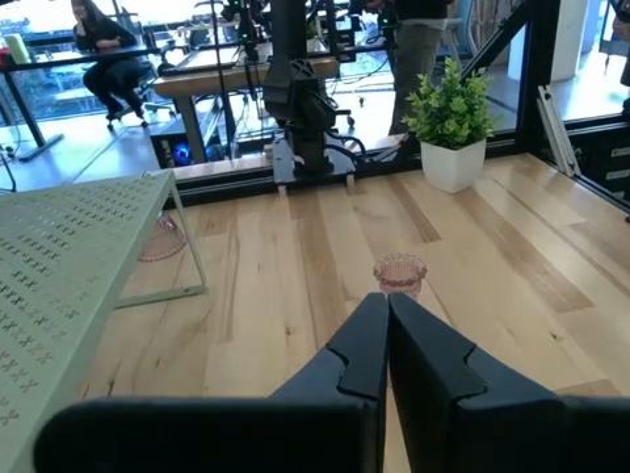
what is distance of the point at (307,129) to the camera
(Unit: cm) approximately 65.3 cm
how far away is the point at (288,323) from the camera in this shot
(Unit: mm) approximately 420 mm
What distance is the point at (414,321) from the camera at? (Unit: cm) approximately 8.5 cm
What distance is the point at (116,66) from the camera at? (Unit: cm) approximately 376.0 cm
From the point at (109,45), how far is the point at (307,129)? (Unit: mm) approximately 3745 mm
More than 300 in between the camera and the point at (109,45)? no
